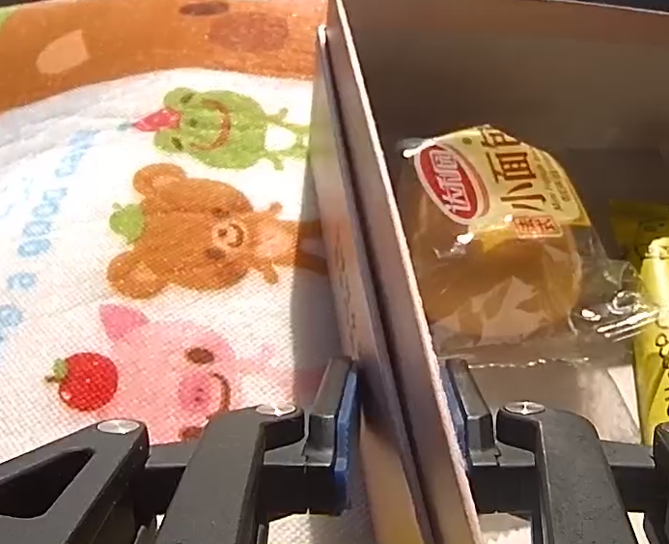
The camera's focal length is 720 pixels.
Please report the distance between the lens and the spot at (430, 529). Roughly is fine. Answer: approx. 11cm
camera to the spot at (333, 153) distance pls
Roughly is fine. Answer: approx. 19cm
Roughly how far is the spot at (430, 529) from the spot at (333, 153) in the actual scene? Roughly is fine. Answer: approx. 11cm
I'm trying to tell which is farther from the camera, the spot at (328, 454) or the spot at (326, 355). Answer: the spot at (326, 355)
